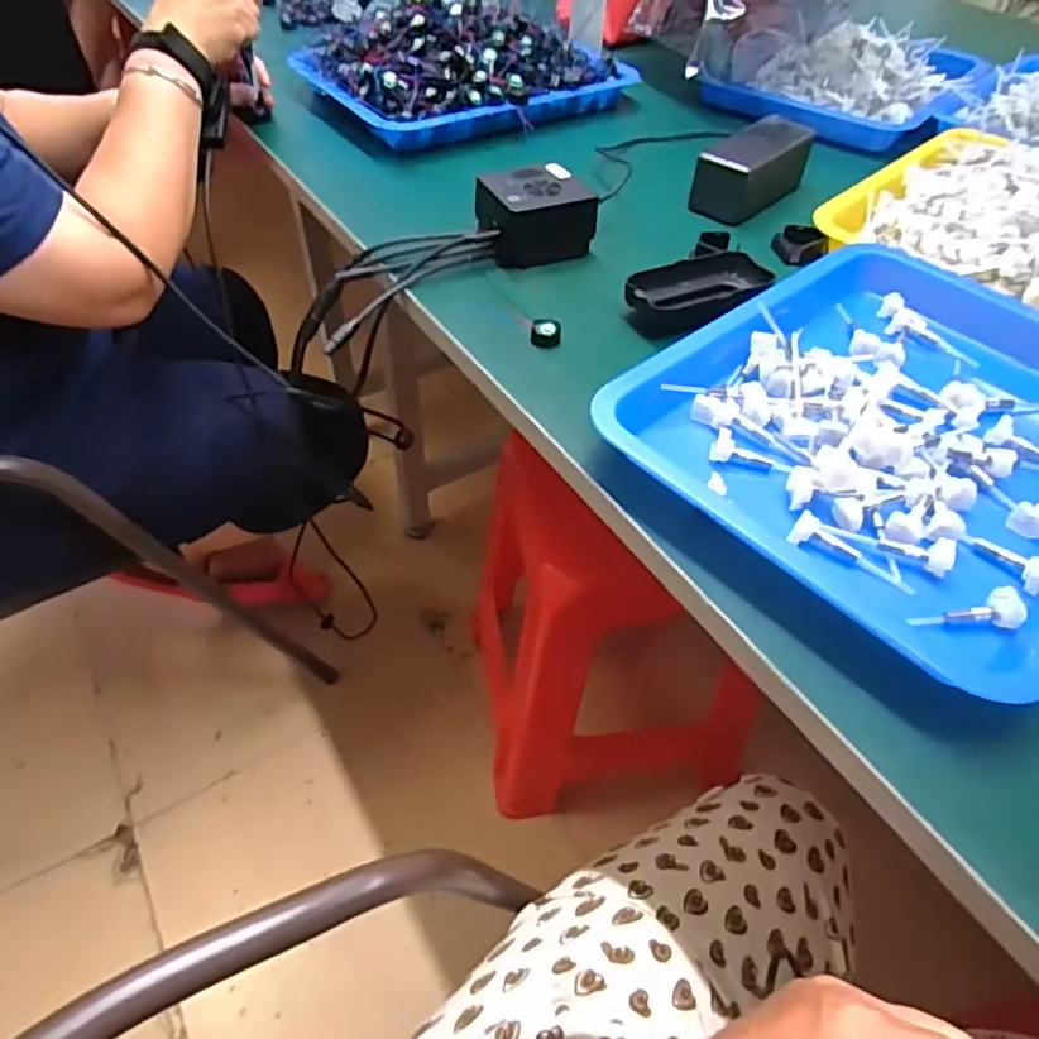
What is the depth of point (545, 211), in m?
0.56
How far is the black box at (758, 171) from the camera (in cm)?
65.7
